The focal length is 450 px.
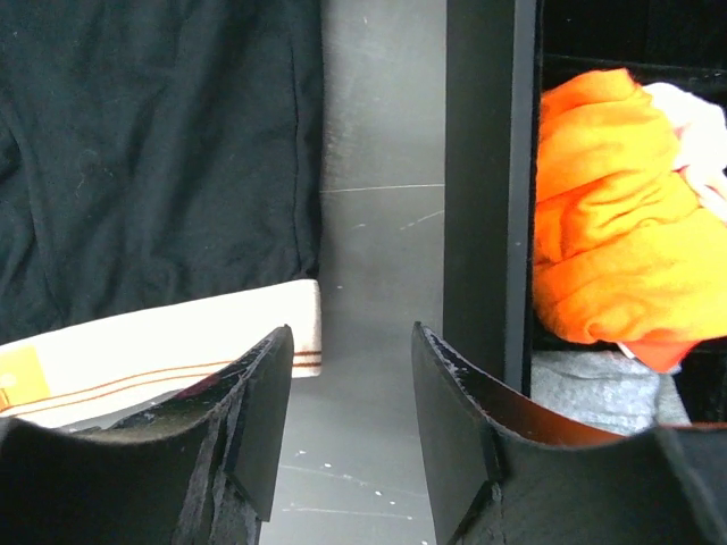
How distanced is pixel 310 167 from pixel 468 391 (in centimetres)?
12.3

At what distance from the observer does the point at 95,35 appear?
0.168 m

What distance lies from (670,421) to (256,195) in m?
0.181

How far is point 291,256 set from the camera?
0.188 meters

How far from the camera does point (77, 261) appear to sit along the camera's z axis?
180 mm

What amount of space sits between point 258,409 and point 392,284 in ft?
0.358

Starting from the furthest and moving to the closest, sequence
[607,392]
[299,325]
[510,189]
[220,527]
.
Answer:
[299,325] > [607,392] > [510,189] > [220,527]

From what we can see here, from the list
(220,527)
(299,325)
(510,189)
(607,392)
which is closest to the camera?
(220,527)

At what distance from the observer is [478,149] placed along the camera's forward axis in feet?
0.460

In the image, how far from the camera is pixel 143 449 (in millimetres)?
44

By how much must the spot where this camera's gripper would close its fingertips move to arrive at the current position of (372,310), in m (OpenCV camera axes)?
(0.007, -0.005, 0.046)

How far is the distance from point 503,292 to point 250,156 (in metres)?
0.115

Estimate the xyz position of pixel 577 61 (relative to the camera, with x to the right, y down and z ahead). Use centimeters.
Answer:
(6.3, -6.3, 13.0)

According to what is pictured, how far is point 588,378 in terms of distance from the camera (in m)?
0.159

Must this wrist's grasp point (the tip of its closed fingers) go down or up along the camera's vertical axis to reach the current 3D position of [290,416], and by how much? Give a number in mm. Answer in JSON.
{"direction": "down", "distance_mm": 43}

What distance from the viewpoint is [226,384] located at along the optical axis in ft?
0.307

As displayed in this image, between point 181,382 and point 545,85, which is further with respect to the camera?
point 181,382

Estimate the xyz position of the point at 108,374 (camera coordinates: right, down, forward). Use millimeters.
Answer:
(-109, 42, 188)

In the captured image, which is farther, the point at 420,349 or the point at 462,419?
the point at 420,349

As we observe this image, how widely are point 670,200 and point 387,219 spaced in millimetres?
100

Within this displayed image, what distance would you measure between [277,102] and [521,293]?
121mm

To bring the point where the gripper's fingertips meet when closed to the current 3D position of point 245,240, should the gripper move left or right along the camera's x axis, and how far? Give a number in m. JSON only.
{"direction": "left", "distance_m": 0.045}

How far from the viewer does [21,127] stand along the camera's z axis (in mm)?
172

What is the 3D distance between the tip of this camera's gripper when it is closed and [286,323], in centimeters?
4.6

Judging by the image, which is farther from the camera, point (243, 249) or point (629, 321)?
point (243, 249)

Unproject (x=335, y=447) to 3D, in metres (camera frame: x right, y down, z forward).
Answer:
(-0.013, 0.079, 0.204)

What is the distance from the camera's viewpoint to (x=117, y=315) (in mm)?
186
